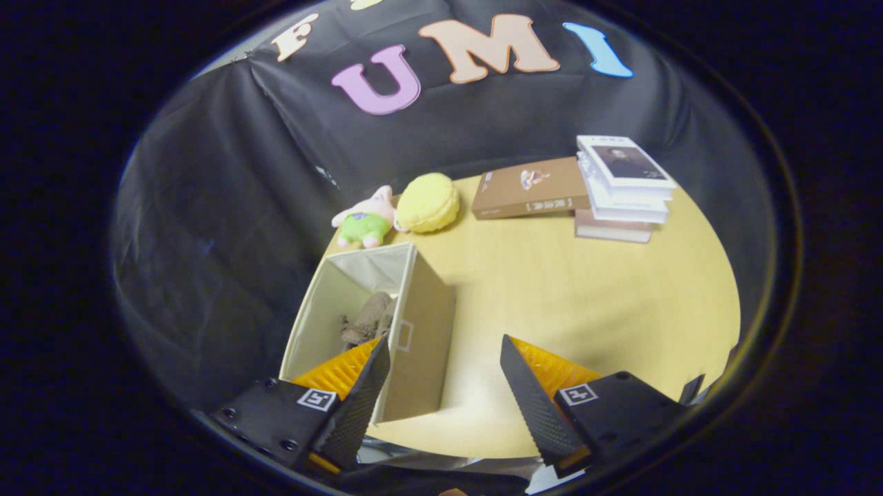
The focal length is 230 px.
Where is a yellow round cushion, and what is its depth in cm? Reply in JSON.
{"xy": [428, 207], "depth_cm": 50.2}
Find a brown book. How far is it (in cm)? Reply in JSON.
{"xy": [532, 188], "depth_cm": 47.1}
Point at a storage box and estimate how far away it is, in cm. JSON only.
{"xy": [390, 269], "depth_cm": 38.5}
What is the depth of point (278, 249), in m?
0.70
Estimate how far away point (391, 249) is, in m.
0.34
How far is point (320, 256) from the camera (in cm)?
90.1
